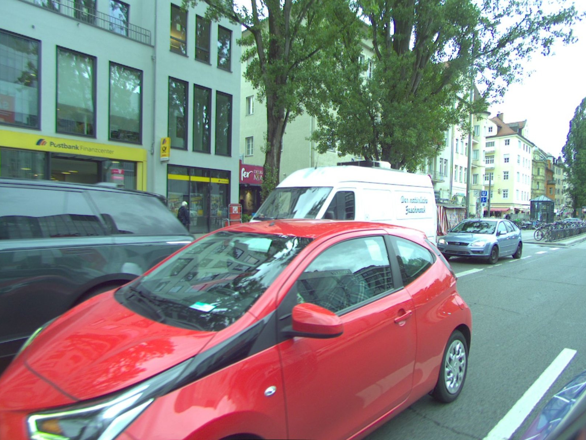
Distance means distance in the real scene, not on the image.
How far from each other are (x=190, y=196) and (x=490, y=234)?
14021mm

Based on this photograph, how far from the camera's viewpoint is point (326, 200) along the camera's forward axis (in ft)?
20.8

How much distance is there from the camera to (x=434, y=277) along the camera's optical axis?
9284mm

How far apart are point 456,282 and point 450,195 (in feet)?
152

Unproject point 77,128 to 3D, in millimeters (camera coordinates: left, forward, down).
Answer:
(11377, 18517, -4623)

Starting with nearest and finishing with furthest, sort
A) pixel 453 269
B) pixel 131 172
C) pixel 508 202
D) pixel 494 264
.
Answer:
pixel 453 269 → pixel 494 264 → pixel 131 172 → pixel 508 202

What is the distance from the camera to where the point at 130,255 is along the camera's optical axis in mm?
3609

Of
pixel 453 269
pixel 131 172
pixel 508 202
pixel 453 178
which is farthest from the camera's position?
pixel 508 202

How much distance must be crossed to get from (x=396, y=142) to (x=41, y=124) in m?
14.7

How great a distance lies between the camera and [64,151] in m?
14.8

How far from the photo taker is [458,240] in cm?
1241

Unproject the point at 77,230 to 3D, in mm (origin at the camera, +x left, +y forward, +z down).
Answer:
(1953, 3193, 91)

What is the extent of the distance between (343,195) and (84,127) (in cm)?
1389

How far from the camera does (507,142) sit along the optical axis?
78.3 m

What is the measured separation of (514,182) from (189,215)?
7737 centimetres

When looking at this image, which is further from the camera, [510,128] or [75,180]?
[510,128]

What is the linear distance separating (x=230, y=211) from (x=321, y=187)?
7.10 metres

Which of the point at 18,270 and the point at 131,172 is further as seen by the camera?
the point at 131,172

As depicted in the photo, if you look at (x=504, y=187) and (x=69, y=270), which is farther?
(x=504, y=187)

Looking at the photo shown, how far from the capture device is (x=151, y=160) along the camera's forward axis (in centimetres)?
1776

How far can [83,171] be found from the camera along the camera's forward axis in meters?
17.8

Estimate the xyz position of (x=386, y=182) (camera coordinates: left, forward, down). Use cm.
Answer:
(-194, 774, -75)

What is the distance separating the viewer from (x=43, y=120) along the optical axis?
47.0ft
